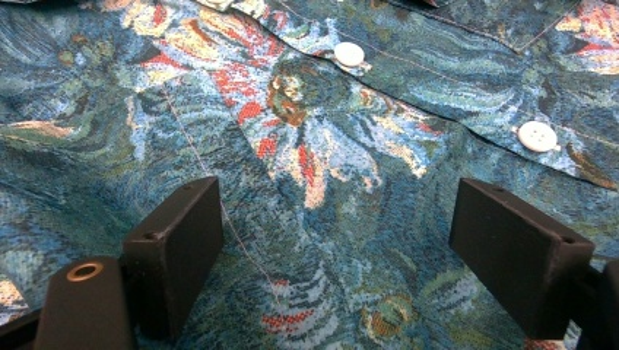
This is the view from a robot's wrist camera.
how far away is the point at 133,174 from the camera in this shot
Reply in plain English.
In this image, the depth of the point at 133,174 is roughly 4 inches.
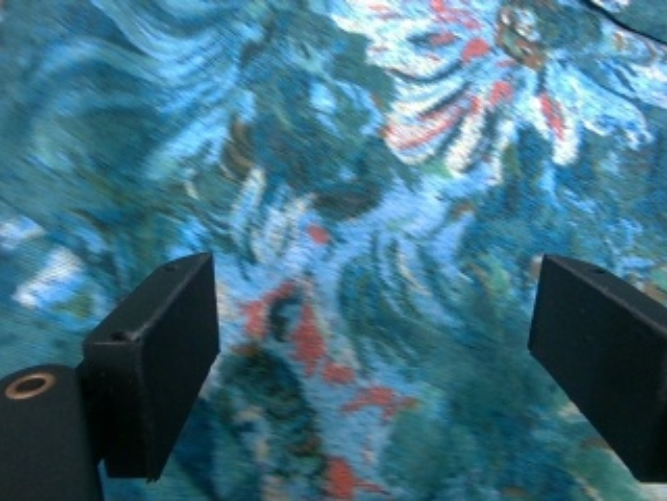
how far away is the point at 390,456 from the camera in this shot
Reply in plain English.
In this image, the depth of the point at 390,456 is roughly 4 inches.
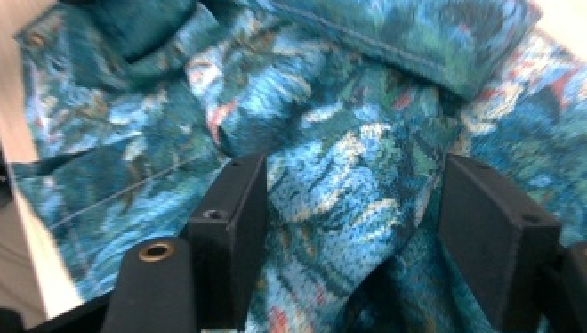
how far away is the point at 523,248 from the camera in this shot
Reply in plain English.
In this image, the depth of the point at 523,248 is roughly 3 inches.
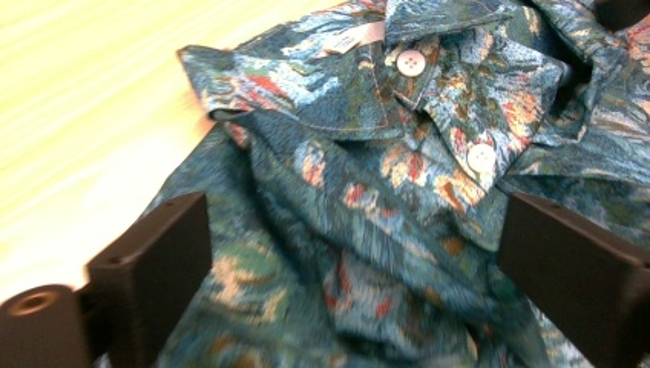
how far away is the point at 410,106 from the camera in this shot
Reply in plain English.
In this image, the depth of the point at 410,106 is roughly 6 inches.
